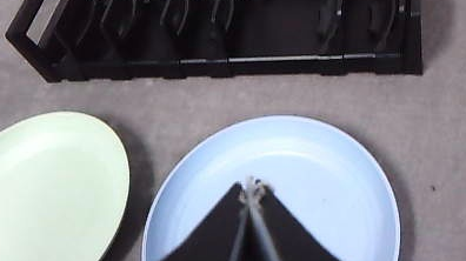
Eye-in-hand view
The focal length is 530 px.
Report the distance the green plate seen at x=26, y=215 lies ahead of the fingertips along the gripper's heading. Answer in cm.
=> 30.9
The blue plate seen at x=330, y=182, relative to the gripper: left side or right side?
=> right
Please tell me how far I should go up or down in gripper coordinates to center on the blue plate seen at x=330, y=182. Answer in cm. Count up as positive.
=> -15.6
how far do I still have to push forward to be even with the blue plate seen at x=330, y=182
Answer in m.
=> 0.268
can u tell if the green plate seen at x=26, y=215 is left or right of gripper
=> left
